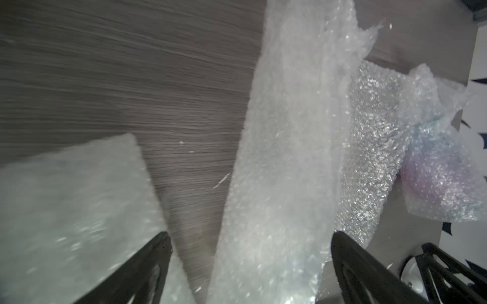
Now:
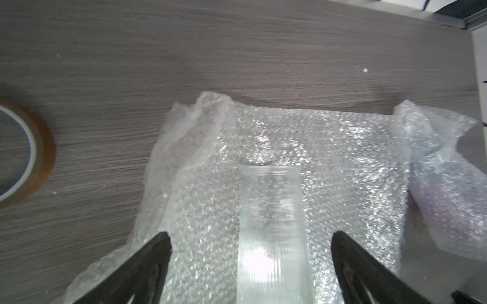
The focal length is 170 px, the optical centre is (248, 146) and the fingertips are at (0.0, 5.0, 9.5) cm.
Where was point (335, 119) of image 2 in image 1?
[357, 65]
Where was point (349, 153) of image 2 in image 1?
[361, 107]
